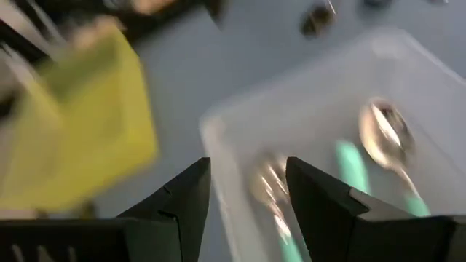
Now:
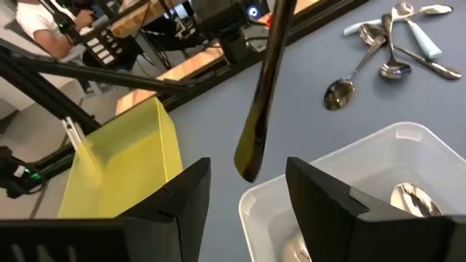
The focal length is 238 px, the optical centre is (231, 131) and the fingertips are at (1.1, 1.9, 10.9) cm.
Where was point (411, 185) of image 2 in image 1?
[385, 103]
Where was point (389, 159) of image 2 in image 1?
[364, 77]
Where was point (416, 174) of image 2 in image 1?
[391, 94]
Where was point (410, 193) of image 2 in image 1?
[381, 109]
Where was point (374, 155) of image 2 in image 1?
[348, 71]
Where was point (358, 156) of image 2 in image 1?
[331, 74]
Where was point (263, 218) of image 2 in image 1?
[230, 146]
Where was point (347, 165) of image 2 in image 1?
[319, 82]
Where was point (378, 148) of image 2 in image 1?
[354, 63]
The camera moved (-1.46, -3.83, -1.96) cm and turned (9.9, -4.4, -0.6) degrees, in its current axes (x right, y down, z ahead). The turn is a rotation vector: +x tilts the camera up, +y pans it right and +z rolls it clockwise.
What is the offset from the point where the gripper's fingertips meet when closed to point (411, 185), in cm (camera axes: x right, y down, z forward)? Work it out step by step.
Match in image 1: (385, 103)
Lens distortion: small
Corrected for the turn = (385, 103) rotated by (-9.9, 4.4, 0.6) degrees = (412, 146)
Disparity in y = 146 - 185 = -39 px
Pixels from centre = 146 - 131 = 15 px
Depth = (focal length · move down - pixels from centre · move ahead) / disparity = (238 · (-3.83) - 15 · (-1.96)) / (-39) = (-911.54 - (-29.4)) / (-39) = -882.14 / (-39) = 22.6 cm
Right of the camera ≈ 17.4 cm
Down from the camera ≈ 5.3 cm
Offset = (right, down, depth) - fingertips = (17.4, 5.3, 22.6) - (1.1, 1.9, 10.9) = (16.3, 3.4, 11.7) cm
Between the fingers? no
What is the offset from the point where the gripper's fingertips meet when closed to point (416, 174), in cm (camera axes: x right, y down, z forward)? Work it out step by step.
Match in image 1: (391, 94)
Lens distortion: small
Corrected for the turn = (391, 94) rotated by (-9.9, 4.4, 0.6) degrees = (417, 136)
Disparity in y = 136 - 174 = -38 px
Pixels from centre = 136 - 131 = 5 px
Depth = (focal length · move down - pixels from centre · move ahead) / disparity = (238 · (-3.83) - 5 · (-1.96)) / (-38) = (-911.54 - (-9.8)) / (-38) = -901.74 / (-38) = 23.7 cm
Right of the camera ≈ 18.7 cm
Down from the camera ≈ 4.4 cm
Offset = (right, down, depth) - fingertips = (18.7, 4.4, 23.7) - (1.1, 1.9, 10.9) = (17.6, 2.5, 12.8) cm
Between the fingers? no
